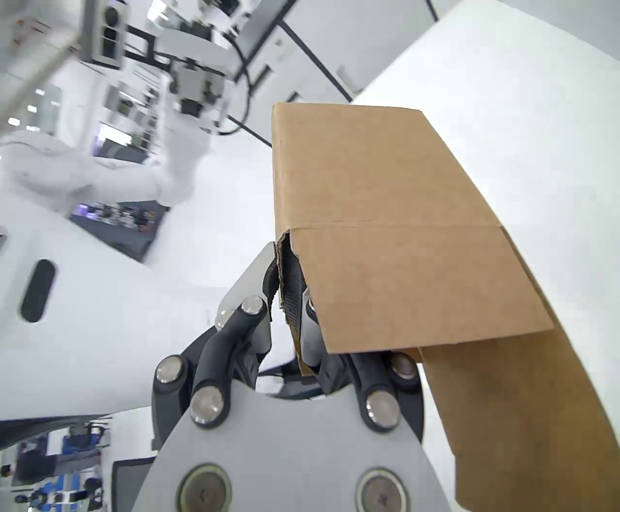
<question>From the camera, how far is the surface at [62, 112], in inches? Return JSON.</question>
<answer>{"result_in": 171.2}</answer>
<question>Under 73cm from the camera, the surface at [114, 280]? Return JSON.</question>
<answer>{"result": true}</answer>
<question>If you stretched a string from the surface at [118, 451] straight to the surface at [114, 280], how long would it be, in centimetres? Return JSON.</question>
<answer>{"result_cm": 318.0}</answer>
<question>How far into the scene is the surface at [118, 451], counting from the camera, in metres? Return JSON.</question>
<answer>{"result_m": 2.208}</answer>
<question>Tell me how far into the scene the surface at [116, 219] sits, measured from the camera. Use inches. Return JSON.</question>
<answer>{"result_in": 160.8}</answer>
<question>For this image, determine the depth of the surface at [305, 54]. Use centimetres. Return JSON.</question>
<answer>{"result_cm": 71.6}</answer>
